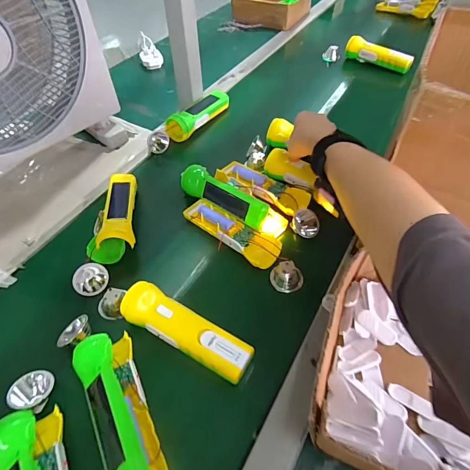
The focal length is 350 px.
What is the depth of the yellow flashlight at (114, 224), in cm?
54.7
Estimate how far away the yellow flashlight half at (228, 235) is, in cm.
52.3
